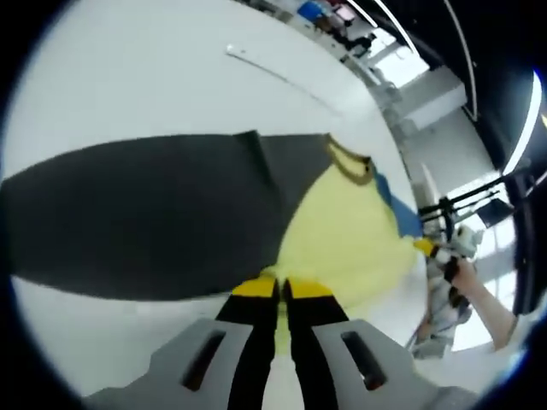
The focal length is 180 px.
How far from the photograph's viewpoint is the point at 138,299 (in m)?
0.078

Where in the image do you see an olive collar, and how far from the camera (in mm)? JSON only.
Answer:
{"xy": [363, 178], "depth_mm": 295}

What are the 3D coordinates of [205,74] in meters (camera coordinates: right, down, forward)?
(-0.094, -0.158, 0.173)

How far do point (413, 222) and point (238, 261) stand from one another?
560 mm

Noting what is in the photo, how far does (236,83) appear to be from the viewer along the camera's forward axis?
0.652ft

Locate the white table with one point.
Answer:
(128, 77)

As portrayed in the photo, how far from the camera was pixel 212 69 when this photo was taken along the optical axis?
182mm

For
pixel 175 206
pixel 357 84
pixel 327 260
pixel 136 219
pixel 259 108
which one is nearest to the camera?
pixel 136 219

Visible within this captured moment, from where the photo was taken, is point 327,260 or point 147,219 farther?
point 327,260

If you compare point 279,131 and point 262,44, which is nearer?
point 279,131

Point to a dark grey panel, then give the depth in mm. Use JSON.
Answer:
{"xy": [145, 213], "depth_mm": 101}

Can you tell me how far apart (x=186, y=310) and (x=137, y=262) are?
0.154 feet

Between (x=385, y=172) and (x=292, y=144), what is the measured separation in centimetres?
33.3

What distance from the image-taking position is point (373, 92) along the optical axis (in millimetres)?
1595

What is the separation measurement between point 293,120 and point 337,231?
16.1 cm

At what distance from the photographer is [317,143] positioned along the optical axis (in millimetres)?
251

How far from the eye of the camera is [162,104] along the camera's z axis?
0.130 m

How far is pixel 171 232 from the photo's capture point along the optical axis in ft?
0.359

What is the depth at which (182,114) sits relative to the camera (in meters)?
0.141

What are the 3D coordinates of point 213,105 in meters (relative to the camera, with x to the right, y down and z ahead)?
(-0.072, -0.102, 0.166)
